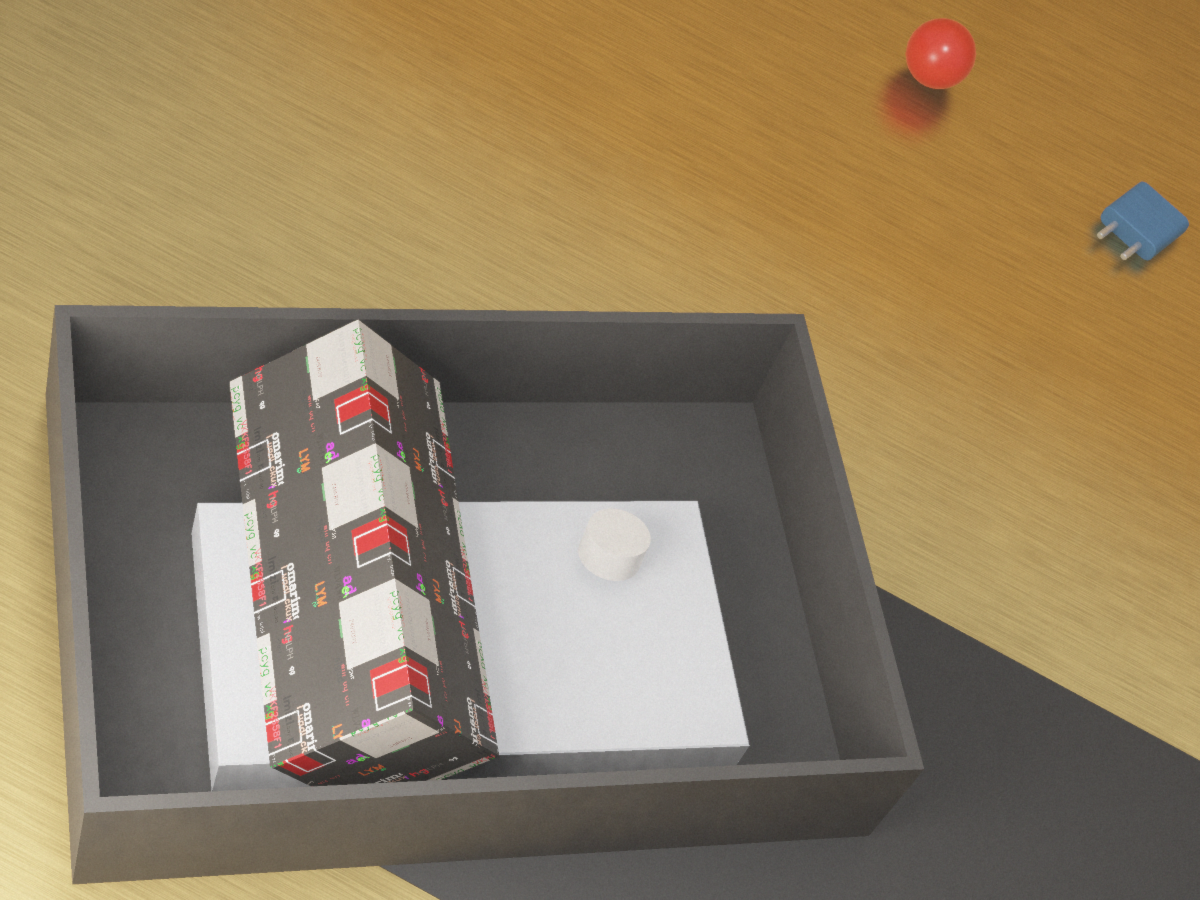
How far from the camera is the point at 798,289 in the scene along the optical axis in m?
1.319

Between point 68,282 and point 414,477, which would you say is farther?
point 68,282

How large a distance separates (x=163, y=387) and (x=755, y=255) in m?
0.359

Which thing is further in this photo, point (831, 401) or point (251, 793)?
point (831, 401)

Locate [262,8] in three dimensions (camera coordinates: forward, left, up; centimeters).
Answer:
(133.5, 19.4, 25.3)

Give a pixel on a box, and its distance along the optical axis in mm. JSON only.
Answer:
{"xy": [359, 567], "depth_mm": 1035}

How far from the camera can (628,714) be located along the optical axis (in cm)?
110.0

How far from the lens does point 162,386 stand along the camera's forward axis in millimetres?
1154

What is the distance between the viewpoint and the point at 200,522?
110.0cm

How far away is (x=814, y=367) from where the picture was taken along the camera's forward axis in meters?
1.190

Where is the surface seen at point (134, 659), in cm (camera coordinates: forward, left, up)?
(108.4, 21.7, -9.8)

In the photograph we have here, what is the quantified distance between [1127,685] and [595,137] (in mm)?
431

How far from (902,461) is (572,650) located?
25.4 cm

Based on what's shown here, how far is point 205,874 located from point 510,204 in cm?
43.8

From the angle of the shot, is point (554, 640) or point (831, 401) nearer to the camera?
point (554, 640)

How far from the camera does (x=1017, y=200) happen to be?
140.3 centimetres

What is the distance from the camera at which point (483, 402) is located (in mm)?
1216

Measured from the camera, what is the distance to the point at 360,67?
132.9 cm
